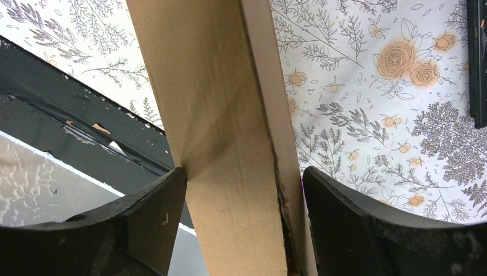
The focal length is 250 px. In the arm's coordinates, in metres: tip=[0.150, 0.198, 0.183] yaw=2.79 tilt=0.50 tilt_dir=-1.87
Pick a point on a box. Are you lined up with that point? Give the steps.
Box: pixel (230, 115)
Going straight down, the gripper lands at: (244, 171)
Gap right in the image ≈ -0.007 m
Gap up in the image ≈ 0.038 m
Image right, in the arm's axes = (cos(yaw), sin(yaw)) = (cos(2.79), sin(2.79)) = (-0.939, 0.344)
Image up, in the arm's axes = (-sin(yaw), cos(yaw)) = (-0.344, -0.939)
Move = gap right × image right + gap up × image up = -0.007 × (-0.939, 0.344) + 0.038 × (-0.344, -0.939) = (-0.006, -0.038) m
Goal = tip + move = (0.150, 0.198) + (-0.006, -0.038) = (0.144, 0.160) m
Length of the move = √((-0.006)² + (-0.038)²) = 0.038 m
Lined up (within 0.02 m)? 0.038 ≥ 0.02, so no
